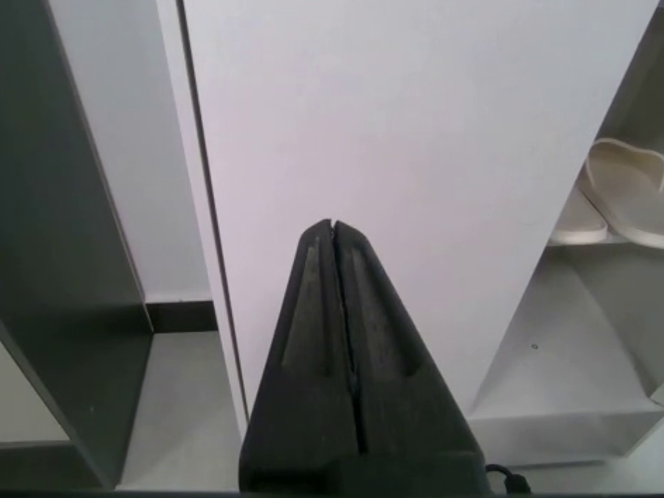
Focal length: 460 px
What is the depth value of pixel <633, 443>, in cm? It's 58.1 centimetres away.
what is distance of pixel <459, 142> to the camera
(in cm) I'd say 27.8 centimetres.
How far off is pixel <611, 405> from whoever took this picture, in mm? Estimated at 530 millimetres.
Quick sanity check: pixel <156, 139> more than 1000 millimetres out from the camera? nope
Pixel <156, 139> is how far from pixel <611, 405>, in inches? 24.1 inches
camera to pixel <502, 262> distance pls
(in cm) Estimated at 34.8 centimetres.
